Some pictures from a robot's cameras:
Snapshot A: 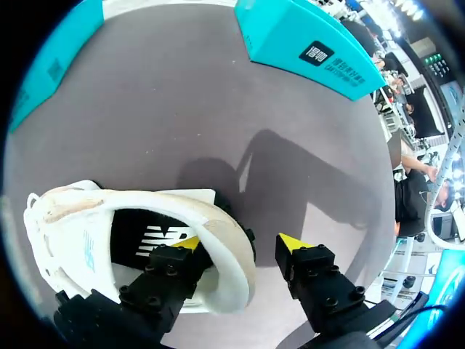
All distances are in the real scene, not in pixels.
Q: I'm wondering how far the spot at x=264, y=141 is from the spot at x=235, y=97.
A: 2.9 in.
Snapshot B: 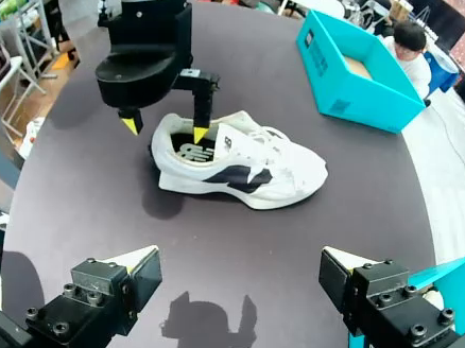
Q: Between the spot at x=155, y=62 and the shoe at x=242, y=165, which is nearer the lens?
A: The spot at x=155, y=62.
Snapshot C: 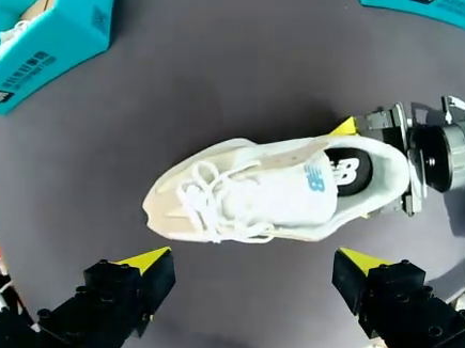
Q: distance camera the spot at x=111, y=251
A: 12.4 in.
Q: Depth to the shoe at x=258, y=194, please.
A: 7.6 in.
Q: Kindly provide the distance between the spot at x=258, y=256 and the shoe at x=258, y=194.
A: 5.6 in.
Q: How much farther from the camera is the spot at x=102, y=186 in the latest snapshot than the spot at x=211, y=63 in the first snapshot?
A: 4.6 in.
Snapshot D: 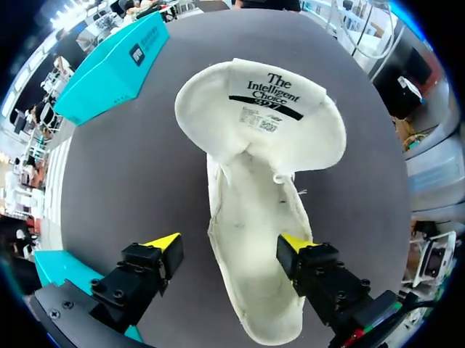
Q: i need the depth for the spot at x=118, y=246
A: 8.1 in.
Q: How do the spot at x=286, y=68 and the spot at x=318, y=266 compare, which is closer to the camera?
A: The spot at x=318, y=266.
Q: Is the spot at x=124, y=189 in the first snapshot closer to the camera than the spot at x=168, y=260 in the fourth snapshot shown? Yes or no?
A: No.
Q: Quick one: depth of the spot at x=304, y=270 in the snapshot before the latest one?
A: 11.6 in.
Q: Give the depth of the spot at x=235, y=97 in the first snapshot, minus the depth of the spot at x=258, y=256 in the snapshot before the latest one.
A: -4.1 in.
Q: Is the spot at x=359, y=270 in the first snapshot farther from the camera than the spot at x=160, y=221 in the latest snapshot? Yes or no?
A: Yes.
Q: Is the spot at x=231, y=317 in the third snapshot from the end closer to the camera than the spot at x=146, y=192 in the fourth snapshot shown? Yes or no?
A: No.
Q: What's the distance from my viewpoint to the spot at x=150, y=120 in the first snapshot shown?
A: 5.9 in.
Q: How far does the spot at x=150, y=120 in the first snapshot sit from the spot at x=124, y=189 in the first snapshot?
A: 3.4 in.
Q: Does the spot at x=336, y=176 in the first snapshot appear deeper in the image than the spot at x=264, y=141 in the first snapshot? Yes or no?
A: Yes.
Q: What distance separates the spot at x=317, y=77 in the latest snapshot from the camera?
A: 9.6 in.
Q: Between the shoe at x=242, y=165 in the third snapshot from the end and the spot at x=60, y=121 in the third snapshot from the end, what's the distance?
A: 15.8 in.
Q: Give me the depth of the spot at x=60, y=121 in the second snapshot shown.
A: 14.5 in.
